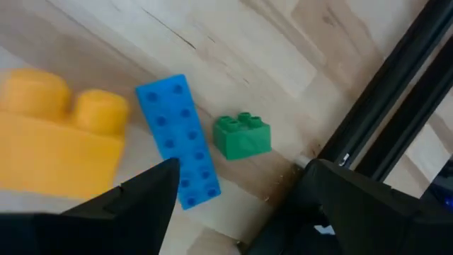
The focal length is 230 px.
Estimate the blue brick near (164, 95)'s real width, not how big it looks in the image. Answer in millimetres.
30 millimeters.

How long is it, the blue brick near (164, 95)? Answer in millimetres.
90 millimeters.

